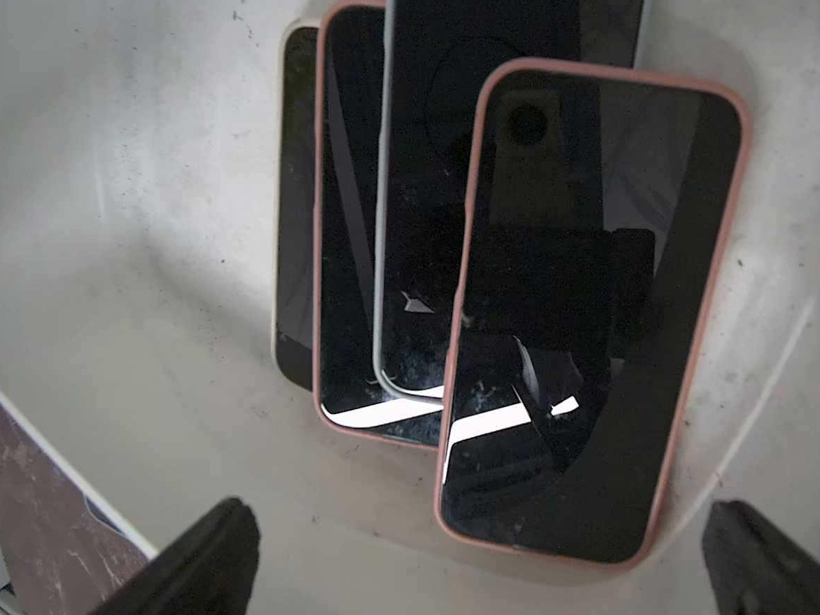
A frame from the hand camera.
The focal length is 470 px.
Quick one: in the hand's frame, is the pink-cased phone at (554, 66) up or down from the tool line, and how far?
7.2cm up
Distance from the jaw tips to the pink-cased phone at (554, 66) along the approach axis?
approximately 7.1cm
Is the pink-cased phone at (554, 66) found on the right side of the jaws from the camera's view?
yes
